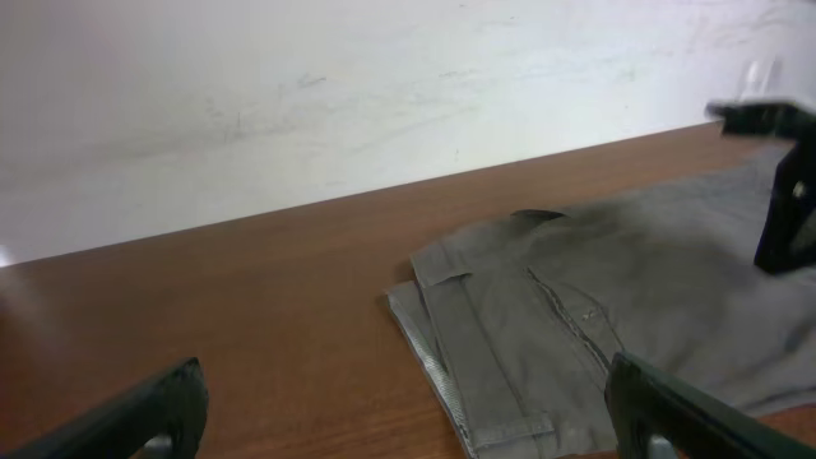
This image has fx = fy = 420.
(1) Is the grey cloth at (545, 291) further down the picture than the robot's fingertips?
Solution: No.
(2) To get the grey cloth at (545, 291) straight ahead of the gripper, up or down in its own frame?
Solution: It's down in the gripper's frame.
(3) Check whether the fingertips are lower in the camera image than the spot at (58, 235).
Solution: Yes.
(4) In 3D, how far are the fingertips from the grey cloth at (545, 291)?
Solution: The grey cloth at (545, 291) is 30.7 cm away.
